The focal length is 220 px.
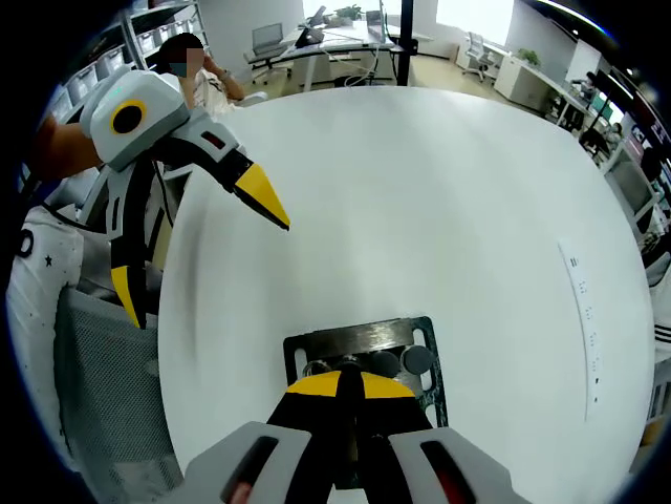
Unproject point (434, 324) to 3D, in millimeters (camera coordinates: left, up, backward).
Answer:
(-86, -57, -197)

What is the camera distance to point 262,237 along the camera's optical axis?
24.3cm

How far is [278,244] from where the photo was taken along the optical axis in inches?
9.38

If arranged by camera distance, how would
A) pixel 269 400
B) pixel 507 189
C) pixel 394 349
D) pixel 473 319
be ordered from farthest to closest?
pixel 507 189
pixel 473 319
pixel 269 400
pixel 394 349

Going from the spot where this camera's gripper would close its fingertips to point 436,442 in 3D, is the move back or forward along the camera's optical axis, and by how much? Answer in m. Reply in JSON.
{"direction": "back", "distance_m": 0.079}

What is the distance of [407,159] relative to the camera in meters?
0.283

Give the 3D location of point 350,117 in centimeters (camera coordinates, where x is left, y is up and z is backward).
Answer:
(-1.0, 26.6, -33.4)

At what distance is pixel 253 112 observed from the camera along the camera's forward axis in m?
0.373

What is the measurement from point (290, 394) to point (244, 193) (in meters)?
0.123

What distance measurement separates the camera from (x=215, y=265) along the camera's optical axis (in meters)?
0.233

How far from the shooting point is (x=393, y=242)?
233 mm

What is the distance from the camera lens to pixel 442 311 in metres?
0.202

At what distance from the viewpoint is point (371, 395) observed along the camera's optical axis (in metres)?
0.083

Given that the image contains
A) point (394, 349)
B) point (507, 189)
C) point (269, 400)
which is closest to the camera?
point (394, 349)

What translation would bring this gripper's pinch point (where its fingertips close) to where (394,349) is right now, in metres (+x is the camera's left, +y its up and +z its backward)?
(-0.032, 0.002, -0.025)

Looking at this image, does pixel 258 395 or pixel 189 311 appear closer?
pixel 258 395

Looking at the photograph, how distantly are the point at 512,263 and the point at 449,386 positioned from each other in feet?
0.540

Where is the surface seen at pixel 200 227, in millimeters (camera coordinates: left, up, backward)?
(199, 53, -256)

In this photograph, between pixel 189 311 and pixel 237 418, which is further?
pixel 189 311

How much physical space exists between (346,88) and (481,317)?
52.1cm

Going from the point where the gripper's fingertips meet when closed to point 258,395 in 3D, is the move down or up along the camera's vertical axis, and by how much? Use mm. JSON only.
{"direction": "down", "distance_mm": 64}

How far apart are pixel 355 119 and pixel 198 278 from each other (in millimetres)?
352

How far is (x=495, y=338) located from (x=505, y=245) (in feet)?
0.388

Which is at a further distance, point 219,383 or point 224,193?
point 224,193

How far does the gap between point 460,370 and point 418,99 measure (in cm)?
50.5

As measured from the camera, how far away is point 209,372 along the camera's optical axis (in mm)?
185

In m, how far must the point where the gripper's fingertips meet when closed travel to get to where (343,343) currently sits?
0.029
